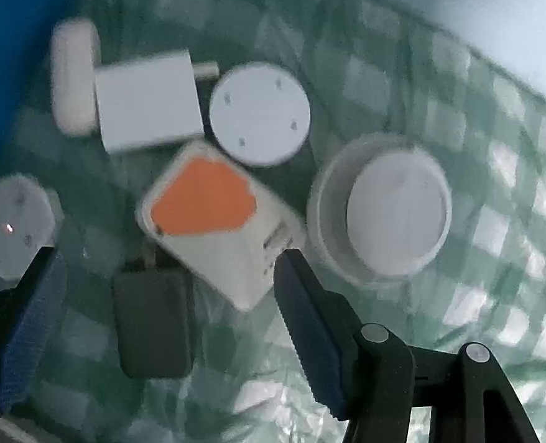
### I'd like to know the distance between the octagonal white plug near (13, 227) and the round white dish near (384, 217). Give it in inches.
They're about 8.1 in apart.

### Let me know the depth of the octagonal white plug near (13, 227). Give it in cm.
The octagonal white plug near (13, 227) sits about 19.5 cm away.

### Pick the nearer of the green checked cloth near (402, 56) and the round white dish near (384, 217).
The round white dish is nearer.

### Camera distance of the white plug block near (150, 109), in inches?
7.8 in, roughly.

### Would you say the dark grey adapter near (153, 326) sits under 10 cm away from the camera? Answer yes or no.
no

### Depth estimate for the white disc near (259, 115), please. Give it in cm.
It's about 20.9 cm away.

